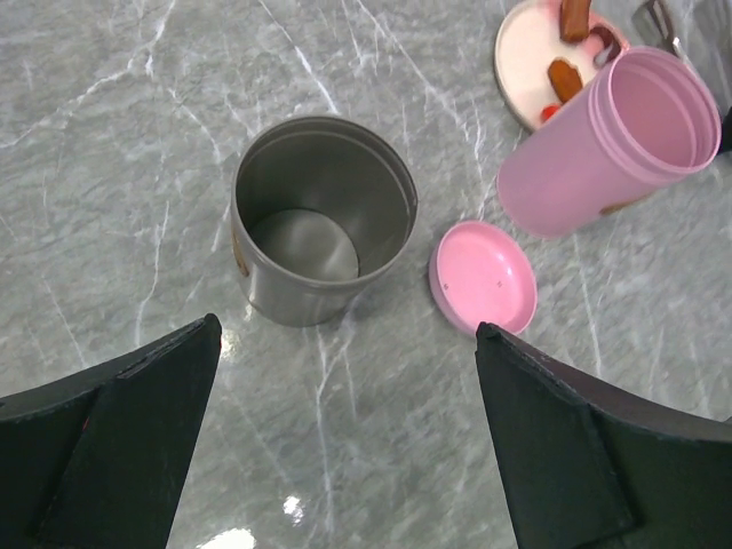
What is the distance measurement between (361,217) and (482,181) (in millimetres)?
175

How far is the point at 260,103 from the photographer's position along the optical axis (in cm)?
42.3

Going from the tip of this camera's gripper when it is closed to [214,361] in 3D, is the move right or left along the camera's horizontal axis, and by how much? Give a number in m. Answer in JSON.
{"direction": "left", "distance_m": 0.044}

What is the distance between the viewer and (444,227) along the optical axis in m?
0.442

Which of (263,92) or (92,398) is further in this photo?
(263,92)

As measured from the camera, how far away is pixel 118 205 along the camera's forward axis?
0.369 meters

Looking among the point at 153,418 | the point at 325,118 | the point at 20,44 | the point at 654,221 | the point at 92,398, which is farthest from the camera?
the point at 654,221

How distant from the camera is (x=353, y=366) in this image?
386mm

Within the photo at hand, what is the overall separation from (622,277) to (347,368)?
321mm

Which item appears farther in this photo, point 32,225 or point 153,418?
point 32,225

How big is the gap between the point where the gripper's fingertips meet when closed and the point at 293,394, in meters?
0.239

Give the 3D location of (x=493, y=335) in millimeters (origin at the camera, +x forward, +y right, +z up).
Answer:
(131, 38, -17)

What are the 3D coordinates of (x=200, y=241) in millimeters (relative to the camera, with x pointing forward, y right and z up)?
(379, -139, 30)

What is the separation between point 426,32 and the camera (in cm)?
49.5

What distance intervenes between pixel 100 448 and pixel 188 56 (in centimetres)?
42.5

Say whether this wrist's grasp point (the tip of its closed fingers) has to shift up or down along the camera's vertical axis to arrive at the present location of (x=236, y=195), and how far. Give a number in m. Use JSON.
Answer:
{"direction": "up", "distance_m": 0.063}

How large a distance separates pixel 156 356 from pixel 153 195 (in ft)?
1.024

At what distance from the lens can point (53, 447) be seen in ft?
0.234

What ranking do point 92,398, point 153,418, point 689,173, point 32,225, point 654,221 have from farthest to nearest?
point 654,221 > point 32,225 > point 689,173 > point 153,418 > point 92,398

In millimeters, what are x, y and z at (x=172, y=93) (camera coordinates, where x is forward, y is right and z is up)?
(403, -175, 167)

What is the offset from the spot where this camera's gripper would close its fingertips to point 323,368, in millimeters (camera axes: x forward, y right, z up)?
(230, -29, -60)

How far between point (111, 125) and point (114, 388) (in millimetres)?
372

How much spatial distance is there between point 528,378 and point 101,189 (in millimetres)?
382

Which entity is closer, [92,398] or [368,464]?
[92,398]

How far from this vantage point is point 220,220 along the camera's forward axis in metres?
0.388

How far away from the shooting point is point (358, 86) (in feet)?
1.495

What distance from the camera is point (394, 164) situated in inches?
10.84
